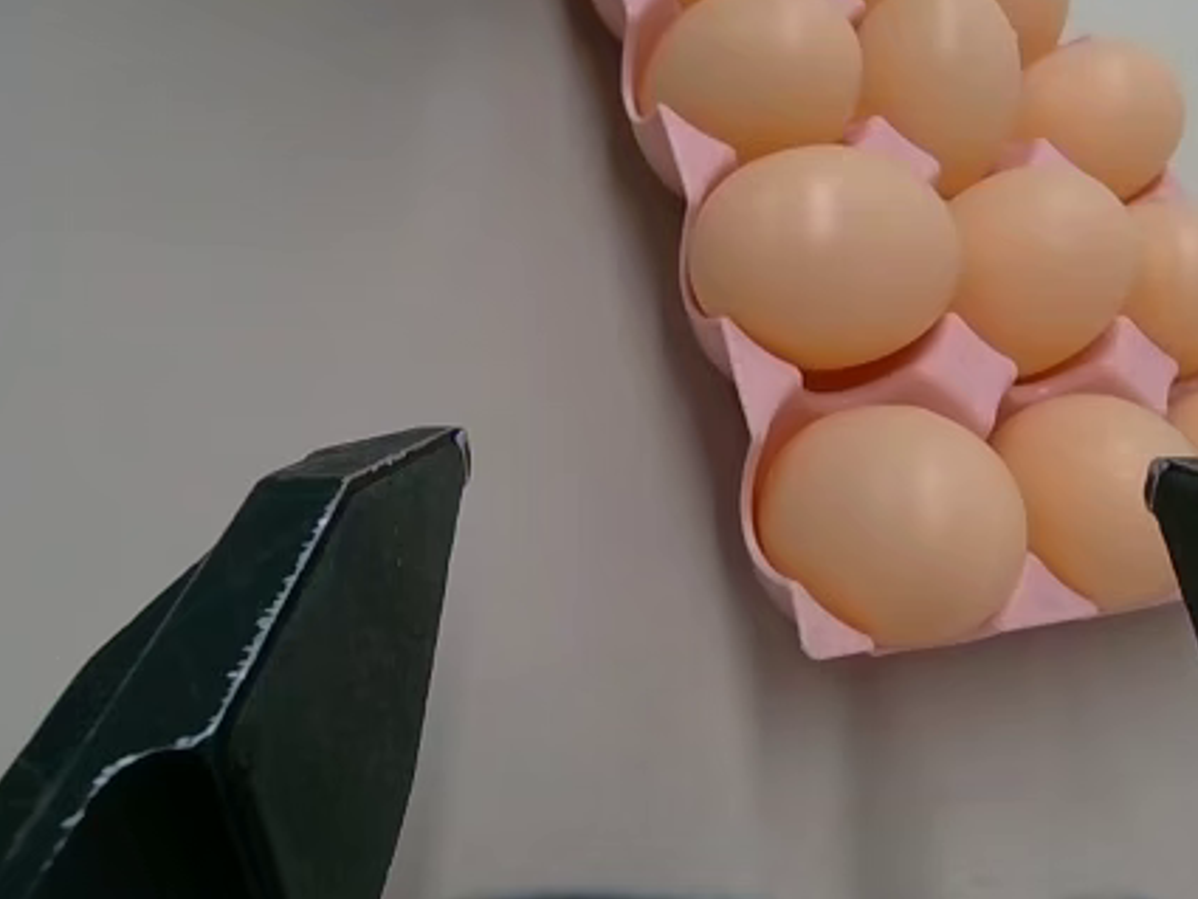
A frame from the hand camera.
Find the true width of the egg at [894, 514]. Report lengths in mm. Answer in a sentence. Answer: My estimate is 42mm.
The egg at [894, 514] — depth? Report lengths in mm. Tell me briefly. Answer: Estimated at 169mm.
